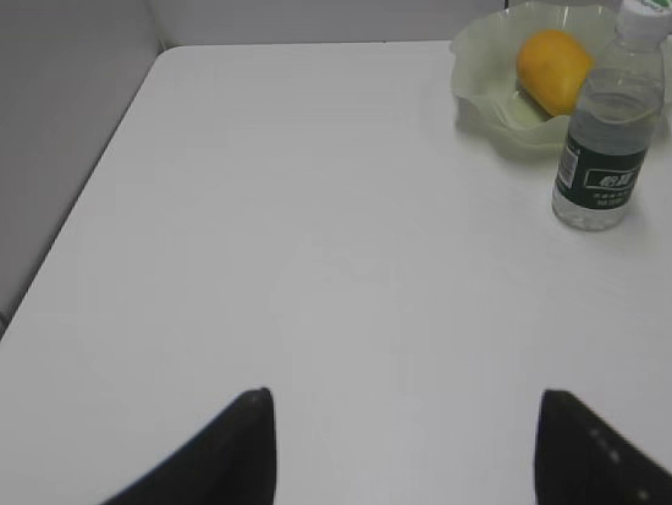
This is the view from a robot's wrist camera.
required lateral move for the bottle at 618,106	Right.
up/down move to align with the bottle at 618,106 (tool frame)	Up: 3.5 cm.
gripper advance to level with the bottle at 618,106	31.1 cm.
